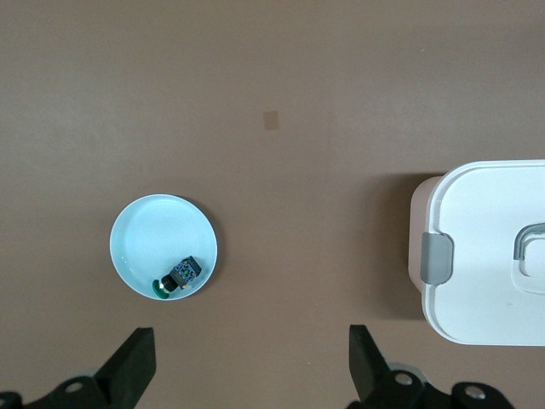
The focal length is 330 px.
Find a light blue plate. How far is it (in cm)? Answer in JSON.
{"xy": [159, 230], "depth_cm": 56.8}
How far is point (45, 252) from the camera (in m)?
0.583
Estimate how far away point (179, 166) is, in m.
0.554
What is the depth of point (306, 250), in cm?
56.4
